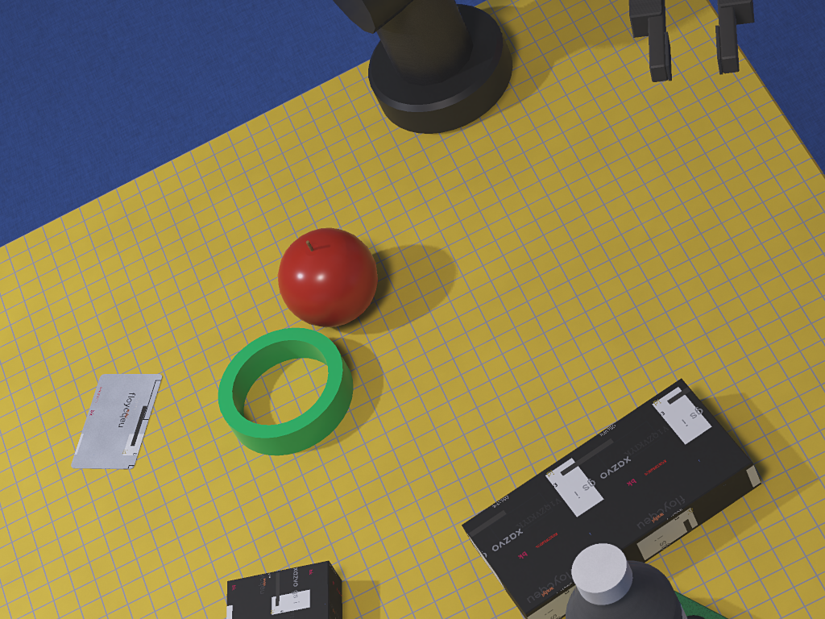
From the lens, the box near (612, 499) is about 1.80 m away.
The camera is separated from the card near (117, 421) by 2.02 m.
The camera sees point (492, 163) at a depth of 2.05 m.
